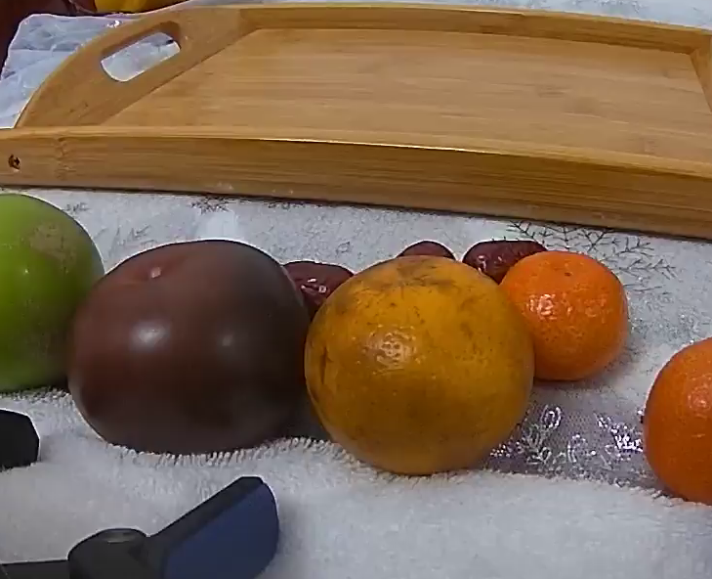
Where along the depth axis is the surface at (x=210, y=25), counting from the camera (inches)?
18.1 inches.
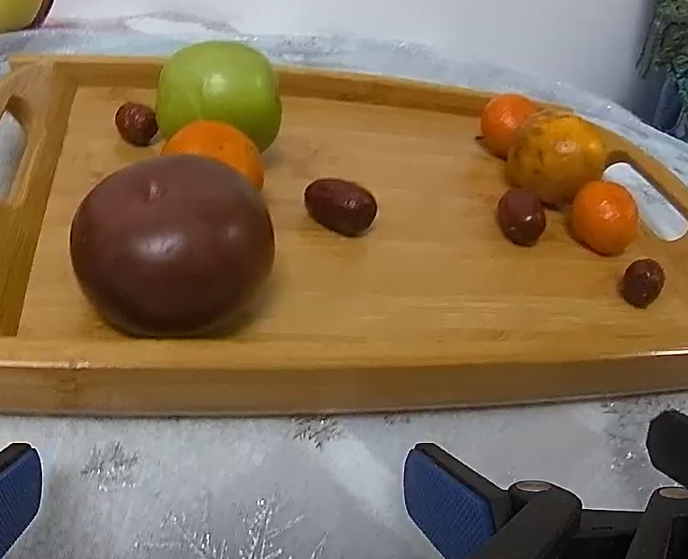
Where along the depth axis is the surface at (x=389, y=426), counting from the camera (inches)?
8.3 inches.
